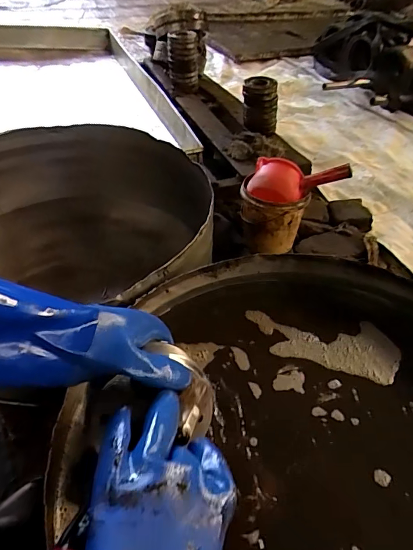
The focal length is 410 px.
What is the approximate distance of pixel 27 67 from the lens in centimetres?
210.6

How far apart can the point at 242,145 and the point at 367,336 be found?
924mm

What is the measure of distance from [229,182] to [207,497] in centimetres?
109.5

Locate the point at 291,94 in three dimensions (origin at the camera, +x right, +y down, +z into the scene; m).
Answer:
(0.411, -0.871, 1.999)

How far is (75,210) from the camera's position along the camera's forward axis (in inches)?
41.82

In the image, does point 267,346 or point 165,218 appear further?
point 165,218

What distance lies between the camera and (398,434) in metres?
0.477

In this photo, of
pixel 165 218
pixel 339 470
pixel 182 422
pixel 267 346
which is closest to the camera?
pixel 182 422

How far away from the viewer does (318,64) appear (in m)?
2.227

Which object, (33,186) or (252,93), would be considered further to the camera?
(252,93)

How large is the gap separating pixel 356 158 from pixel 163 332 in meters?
1.316

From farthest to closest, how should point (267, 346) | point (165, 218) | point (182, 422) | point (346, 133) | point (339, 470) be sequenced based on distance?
1. point (346, 133)
2. point (165, 218)
3. point (267, 346)
4. point (339, 470)
5. point (182, 422)

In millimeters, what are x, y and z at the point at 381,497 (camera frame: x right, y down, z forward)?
(181, 230, 428)

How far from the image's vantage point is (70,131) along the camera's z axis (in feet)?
3.183

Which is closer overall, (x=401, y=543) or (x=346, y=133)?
(x=401, y=543)

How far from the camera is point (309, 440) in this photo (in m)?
0.471

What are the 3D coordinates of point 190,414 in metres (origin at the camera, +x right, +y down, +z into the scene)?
(-0.014, 0.126, 0.375)

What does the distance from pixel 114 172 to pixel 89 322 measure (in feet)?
2.371

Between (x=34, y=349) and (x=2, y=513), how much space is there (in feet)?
1.619

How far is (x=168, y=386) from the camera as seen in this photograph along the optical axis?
1.259 ft

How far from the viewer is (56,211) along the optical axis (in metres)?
1.055

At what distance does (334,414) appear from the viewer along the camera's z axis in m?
0.494

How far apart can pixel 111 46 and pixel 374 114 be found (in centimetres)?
131.8
